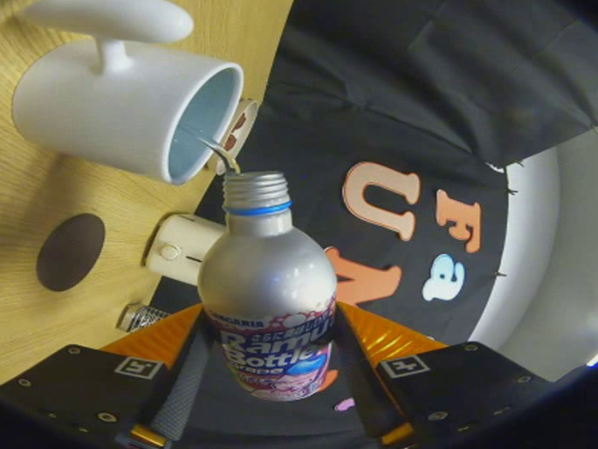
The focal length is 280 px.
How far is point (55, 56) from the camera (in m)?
0.076
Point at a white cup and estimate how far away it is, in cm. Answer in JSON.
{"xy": [122, 100], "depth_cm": 7.9}
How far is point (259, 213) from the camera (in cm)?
10.7
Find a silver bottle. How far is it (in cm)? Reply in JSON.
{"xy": [267, 281], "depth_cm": 10.2}
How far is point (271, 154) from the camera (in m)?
0.803
